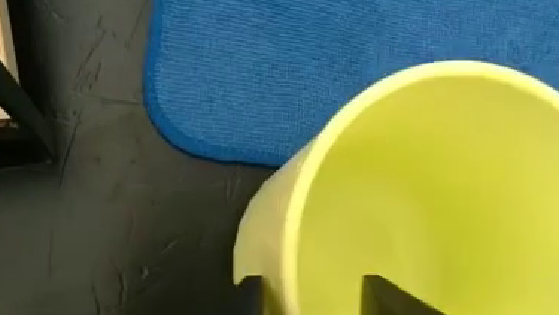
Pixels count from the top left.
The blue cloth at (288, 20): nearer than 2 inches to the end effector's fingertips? no
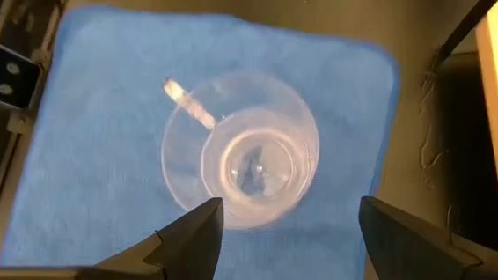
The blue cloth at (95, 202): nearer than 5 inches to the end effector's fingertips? no
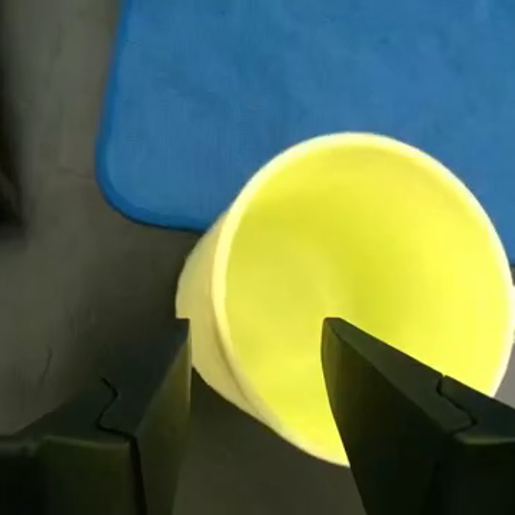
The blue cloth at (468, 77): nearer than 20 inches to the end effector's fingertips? yes
